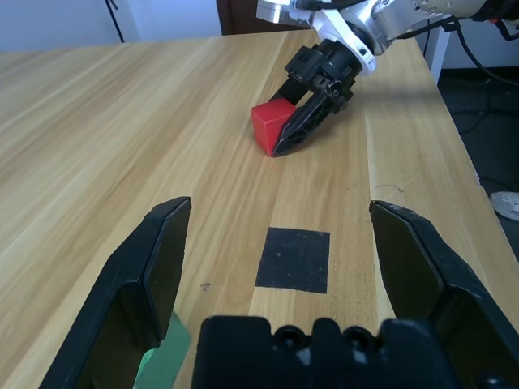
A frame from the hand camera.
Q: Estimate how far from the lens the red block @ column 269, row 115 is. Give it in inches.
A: approx. 13 inches
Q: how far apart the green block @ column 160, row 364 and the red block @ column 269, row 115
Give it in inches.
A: approx. 10 inches
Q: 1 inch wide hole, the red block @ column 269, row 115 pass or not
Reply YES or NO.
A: NO
